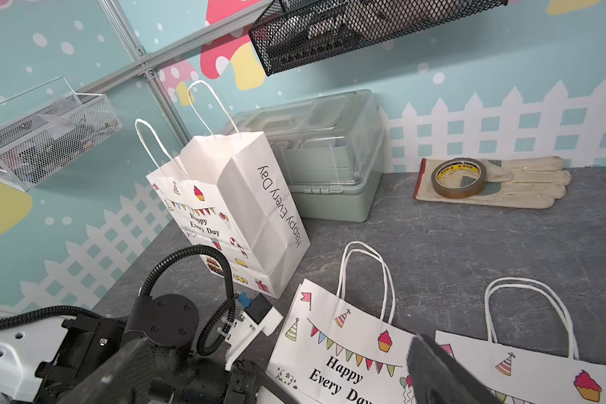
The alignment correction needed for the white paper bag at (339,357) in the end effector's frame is 8.7 cm to the right and 27.5 cm down.
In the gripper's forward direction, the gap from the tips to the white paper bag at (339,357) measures 20.3 cm.
